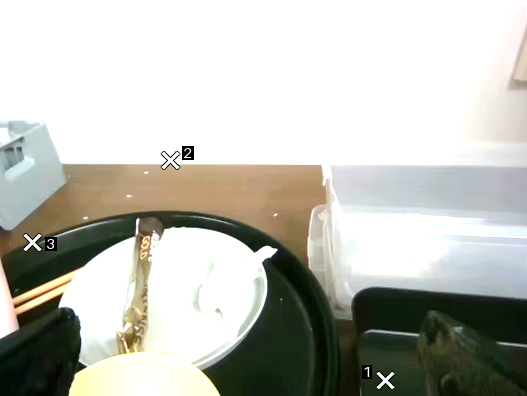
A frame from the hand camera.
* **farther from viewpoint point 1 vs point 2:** point 2
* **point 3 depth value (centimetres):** 39.2
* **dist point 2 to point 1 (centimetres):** 50.1
